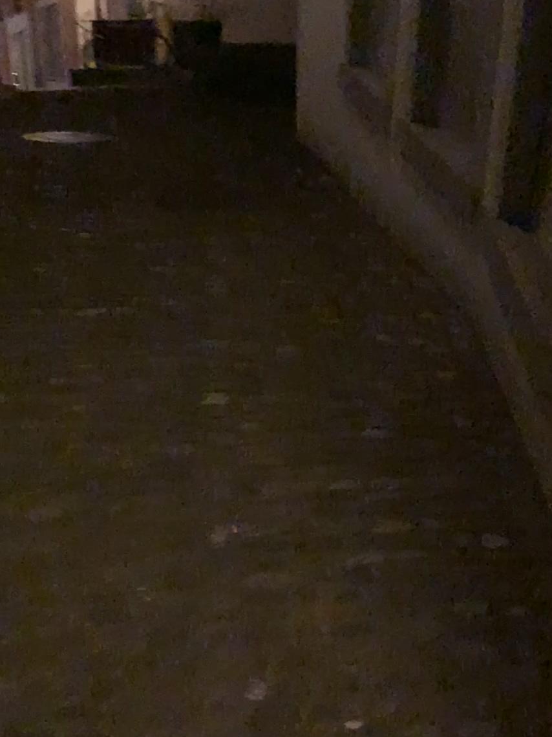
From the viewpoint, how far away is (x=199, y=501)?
269 cm

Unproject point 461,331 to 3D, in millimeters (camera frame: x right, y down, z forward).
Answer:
(687, -136, 3874)

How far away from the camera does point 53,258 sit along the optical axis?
485cm

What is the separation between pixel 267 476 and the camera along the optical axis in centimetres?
282

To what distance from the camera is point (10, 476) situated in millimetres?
2799

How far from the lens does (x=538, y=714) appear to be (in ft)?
6.23

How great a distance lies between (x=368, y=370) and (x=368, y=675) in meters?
1.65

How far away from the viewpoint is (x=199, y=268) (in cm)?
474

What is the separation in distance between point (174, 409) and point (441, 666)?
1451mm

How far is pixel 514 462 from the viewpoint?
2853 mm

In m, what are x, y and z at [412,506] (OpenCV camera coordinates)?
(0.35, 0.35, 2.66)

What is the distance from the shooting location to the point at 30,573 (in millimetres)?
2351

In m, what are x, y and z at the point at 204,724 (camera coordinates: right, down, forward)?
(-0.13, 0.67, 1.90)

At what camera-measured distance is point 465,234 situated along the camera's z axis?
4046 millimetres
